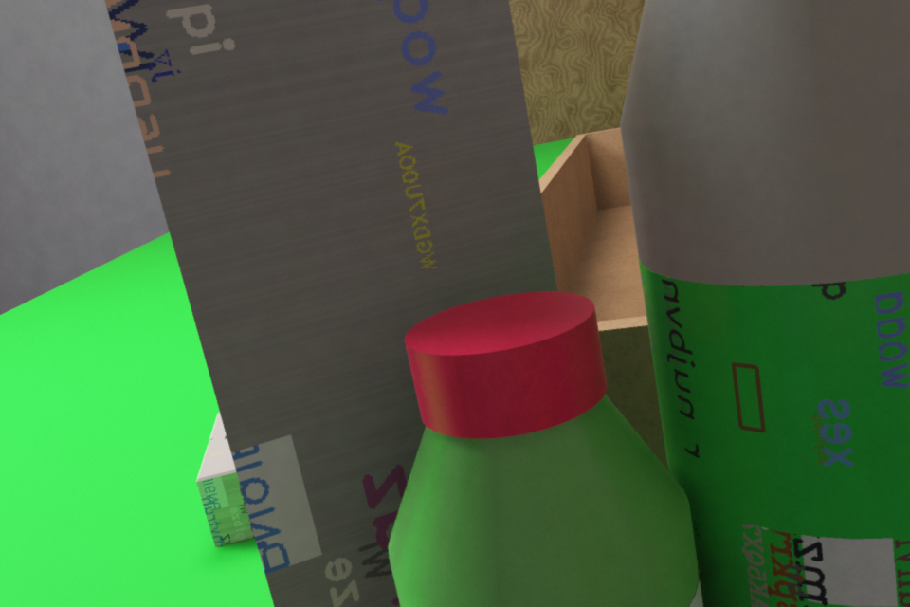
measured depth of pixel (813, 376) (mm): 121
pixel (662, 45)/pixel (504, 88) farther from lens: pixel (504, 88)
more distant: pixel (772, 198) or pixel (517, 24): pixel (517, 24)
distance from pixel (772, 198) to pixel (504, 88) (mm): 60
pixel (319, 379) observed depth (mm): 158
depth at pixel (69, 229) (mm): 3102
